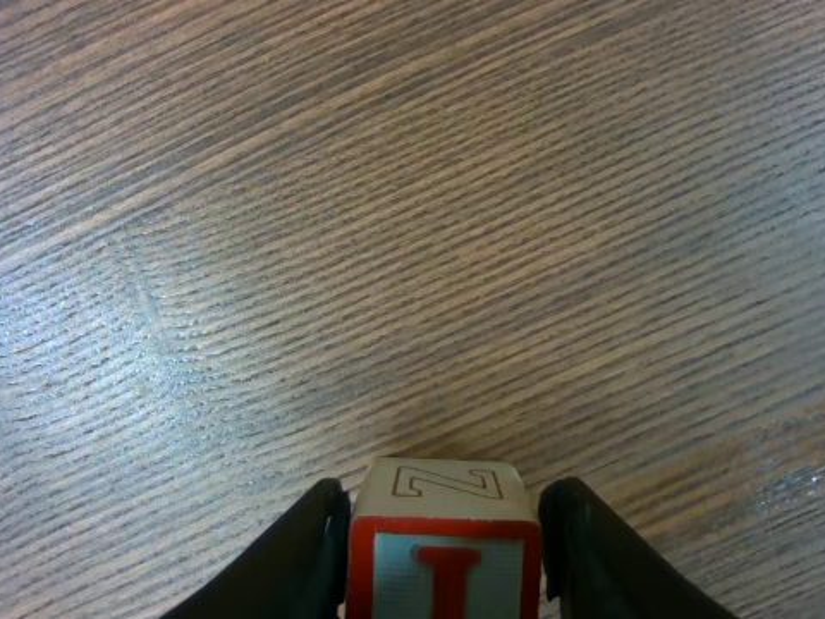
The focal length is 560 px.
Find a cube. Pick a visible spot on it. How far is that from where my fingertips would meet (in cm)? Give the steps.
Where the fingertips would meet: pixel (450, 508), depth ~ 9.5 cm
Cube: pixel (444, 525), depth ~ 8.2 cm
Ahead = object depth - fingertip depth = 8.2 - 9.5 = -1.3 cm
Right of the fingertips ~ -0.1 cm
Down from the fingertips ~ -0.2 cm
Total distance = sqrt(ahead**2 + right**2 + down**2) = sqrt((-1.3)**2 + (-0.1)**2 + (-0.2)**2) = 1.3 cm
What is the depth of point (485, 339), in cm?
11.5
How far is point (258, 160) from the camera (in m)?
0.113
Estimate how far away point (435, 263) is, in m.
0.114
